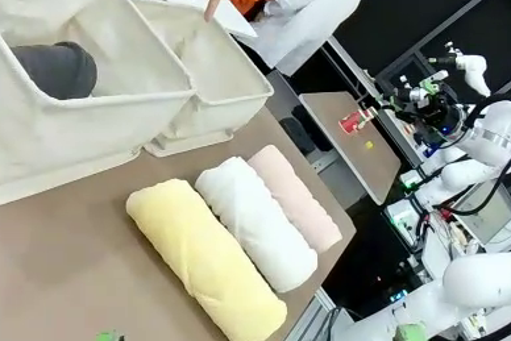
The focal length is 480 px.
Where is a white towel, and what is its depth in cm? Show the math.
Pixel: (232, 187)
Edge pixels: (216, 168), (303, 282)
Span in the image = sqrt((303 - 216)^2 + (282 - 168)^2) = 143 px
Real span ≈ 20.3 cm
Depth = focal length * real span / span in the image = 480 * 20.3 / 143 = 68.1 cm
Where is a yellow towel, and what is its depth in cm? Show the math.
Pixel: (206, 257)
Edge pixels: (151, 187), (267, 338)
Span in the image = sqrt((267 - 151)^2 + (338 - 187)^2) = 190 px
Real span ≈ 21.4 cm
Depth = focal length * real span / span in the image = 480 * 21.4 / 190 = 54.1 cm
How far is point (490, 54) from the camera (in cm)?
385.8
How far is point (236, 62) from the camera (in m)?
0.856
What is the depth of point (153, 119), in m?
0.539
